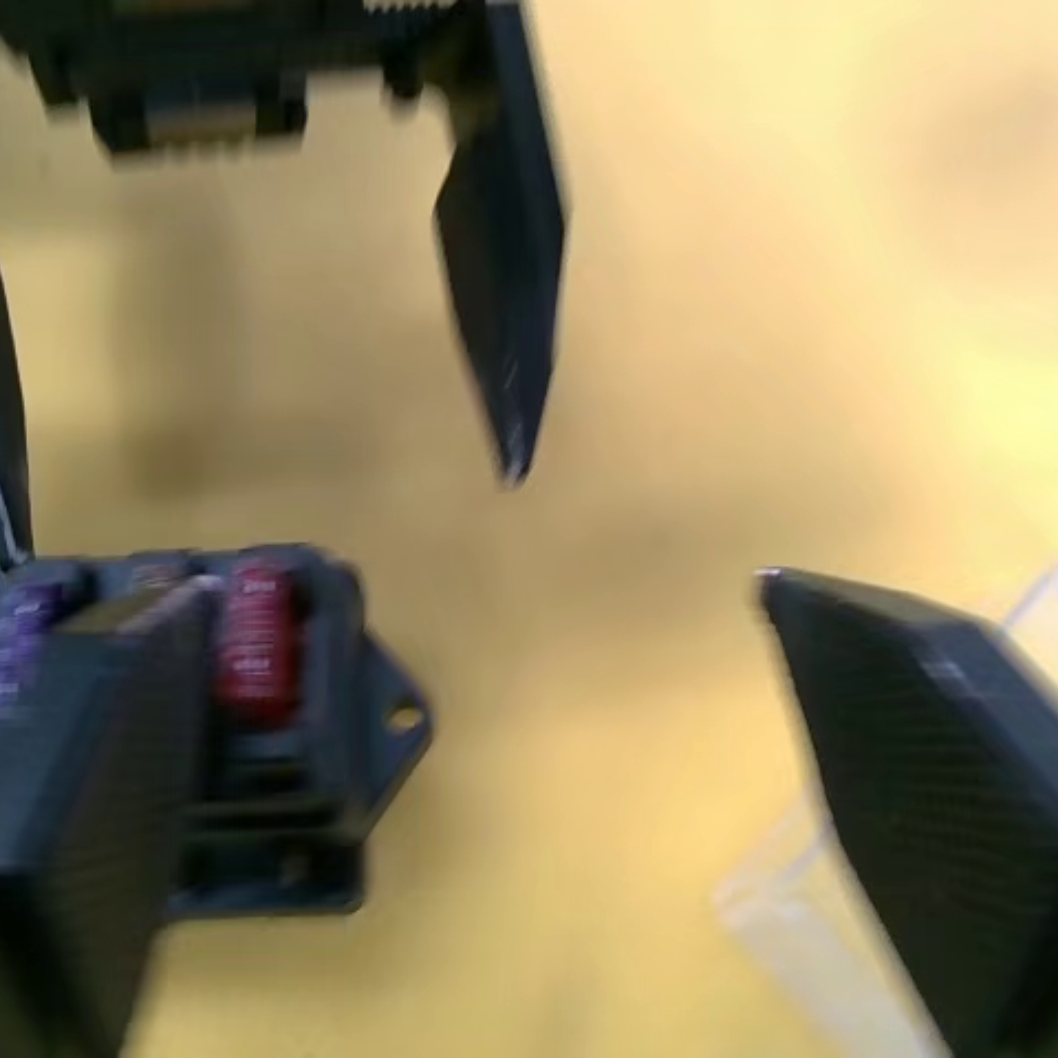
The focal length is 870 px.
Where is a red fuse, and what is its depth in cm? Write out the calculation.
Location: (261, 638)
Edge pixels: (257, 560), (257, 726)
Size in the image = 726 - 560 = 166 px
Physical size ≈ 2.2 cm
Depth = focal length · physical size / size in the image = 870 · 2.2 / 166 = 11.5 cm
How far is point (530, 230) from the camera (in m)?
0.131
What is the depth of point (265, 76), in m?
0.138
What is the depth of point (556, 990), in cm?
13.0
